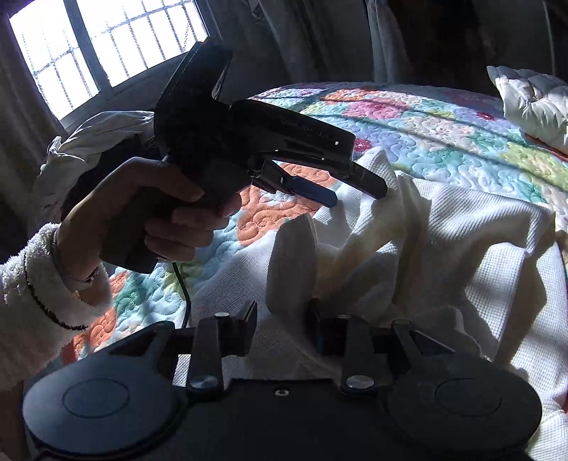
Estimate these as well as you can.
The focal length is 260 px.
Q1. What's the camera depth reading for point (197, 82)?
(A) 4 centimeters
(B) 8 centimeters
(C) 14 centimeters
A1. C

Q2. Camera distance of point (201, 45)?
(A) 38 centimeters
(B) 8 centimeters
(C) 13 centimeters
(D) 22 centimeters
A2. C

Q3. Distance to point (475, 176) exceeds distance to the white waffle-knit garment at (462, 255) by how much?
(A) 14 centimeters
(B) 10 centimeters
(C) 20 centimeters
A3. B

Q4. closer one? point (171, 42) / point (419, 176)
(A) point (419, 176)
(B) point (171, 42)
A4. A

